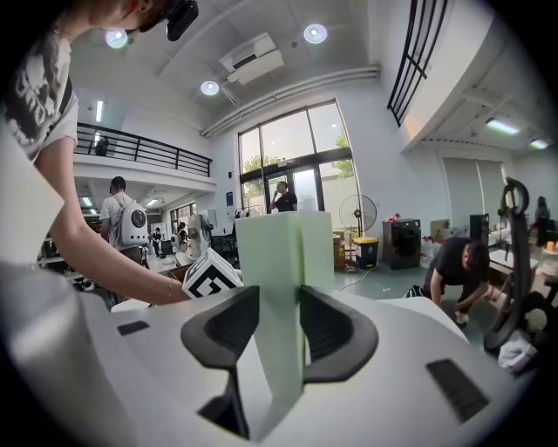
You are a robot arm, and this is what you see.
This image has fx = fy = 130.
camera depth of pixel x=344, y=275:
2.03 m
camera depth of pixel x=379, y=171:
2.40 m
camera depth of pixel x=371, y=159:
2.46 m
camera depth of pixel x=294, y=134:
3.49 m
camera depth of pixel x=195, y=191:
4.49 m
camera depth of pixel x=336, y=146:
3.05 m
